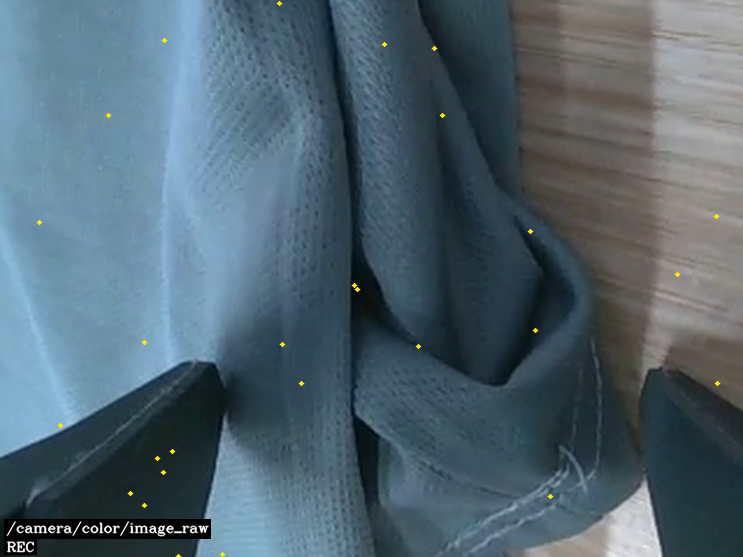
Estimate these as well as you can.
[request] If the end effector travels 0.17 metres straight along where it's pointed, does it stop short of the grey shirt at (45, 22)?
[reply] No
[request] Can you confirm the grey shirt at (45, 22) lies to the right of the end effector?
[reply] No
